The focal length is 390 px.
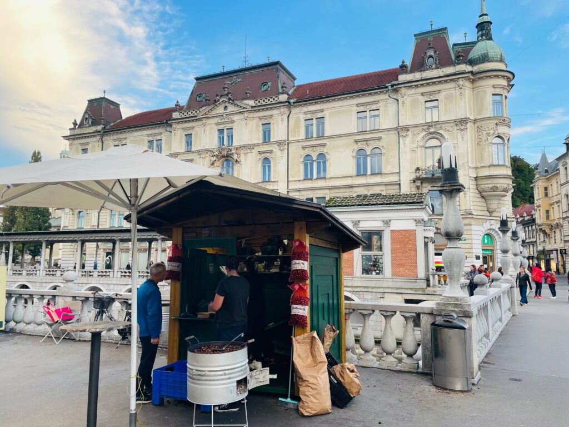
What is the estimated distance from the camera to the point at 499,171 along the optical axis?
32719mm

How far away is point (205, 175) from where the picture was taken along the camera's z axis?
417 cm

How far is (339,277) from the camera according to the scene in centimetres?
723

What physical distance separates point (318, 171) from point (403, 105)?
9.84 metres

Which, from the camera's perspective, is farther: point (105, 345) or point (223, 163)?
point (223, 163)

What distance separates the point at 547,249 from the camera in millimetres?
64375

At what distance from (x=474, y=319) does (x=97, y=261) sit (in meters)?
50.6

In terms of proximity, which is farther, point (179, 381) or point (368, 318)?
point (368, 318)

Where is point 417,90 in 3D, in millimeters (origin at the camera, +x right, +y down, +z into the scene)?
(11748, -10861, 34531)

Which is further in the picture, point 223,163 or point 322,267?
point 223,163

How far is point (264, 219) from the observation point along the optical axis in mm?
5883

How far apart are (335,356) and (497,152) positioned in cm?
3249

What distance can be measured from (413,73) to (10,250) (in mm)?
41155

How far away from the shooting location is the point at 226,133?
42125 mm

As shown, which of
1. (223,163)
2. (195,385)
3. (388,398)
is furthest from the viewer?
(223,163)

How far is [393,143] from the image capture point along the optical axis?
35.6 m

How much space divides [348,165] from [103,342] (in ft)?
101

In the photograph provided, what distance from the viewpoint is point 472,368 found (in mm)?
6523

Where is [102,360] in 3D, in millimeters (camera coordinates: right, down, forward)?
(-3595, 2892, 7695)

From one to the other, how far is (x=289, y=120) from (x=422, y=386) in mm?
35561

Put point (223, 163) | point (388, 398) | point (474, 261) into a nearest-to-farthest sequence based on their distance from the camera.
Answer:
point (388, 398) < point (474, 261) < point (223, 163)

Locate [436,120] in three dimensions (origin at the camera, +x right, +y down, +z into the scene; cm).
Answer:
(1326, -812, 3400)

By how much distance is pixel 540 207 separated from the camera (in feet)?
219
